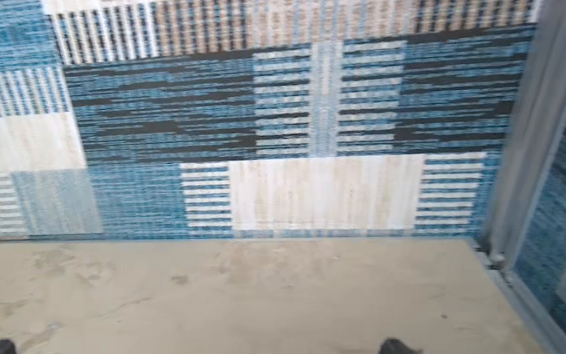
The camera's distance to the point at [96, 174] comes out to 0.497 meters.
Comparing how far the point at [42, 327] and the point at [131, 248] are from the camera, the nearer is the point at [42, 327].
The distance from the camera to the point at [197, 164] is 0.504 meters.
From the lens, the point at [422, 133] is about 0.509 meters away.
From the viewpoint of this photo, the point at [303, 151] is 0.509 meters away.
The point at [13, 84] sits 0.421 meters from the camera.
